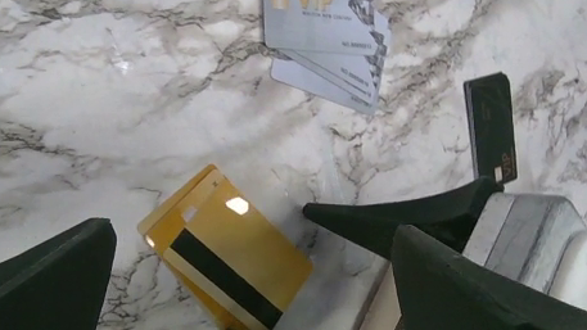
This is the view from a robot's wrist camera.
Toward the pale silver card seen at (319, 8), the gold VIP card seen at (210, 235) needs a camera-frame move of 0.063 meters right, 0.135 meters up and 0.034 meters forward.
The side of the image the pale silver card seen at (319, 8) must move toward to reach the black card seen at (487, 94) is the right.
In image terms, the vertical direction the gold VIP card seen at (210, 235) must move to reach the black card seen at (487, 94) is up.
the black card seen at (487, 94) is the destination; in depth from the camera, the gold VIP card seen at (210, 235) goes farther
